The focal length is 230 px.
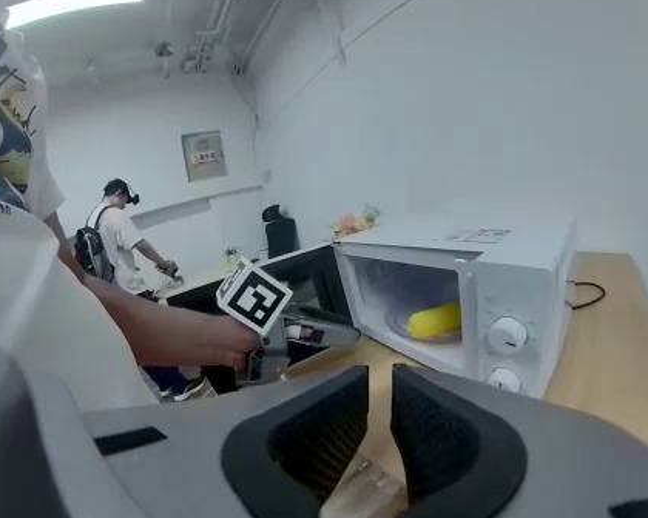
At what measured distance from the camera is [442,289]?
22.45 inches

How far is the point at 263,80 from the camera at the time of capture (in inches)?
90.28

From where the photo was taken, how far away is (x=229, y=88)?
8.262 ft

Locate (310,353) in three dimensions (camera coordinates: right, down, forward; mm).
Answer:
(-35, 219, 530)

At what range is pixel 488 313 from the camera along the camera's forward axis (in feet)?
0.684

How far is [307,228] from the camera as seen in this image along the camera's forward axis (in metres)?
2.333

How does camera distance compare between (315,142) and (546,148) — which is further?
(315,142)

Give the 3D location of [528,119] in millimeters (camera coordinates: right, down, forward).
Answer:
(752, -547, 582)

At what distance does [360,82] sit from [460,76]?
2.244 ft

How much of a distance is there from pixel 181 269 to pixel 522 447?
2.995 meters

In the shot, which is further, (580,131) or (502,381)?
(580,131)

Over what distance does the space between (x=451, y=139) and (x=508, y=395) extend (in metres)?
1.149

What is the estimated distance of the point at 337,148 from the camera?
1.600 m

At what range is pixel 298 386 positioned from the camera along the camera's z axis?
0.269 feet

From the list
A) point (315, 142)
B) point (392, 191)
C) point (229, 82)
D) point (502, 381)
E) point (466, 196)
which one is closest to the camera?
point (502, 381)

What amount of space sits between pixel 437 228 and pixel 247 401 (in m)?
0.395

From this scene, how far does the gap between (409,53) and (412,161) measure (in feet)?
1.937

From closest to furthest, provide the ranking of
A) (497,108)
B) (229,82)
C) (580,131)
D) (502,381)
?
(502,381) → (580,131) → (497,108) → (229,82)

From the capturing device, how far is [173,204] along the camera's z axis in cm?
242.3

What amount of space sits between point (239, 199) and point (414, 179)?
2276mm

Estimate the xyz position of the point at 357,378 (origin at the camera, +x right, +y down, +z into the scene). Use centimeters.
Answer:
(1.3, 5.2, 9.4)

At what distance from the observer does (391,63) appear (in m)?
1.011

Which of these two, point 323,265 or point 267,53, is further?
point 267,53
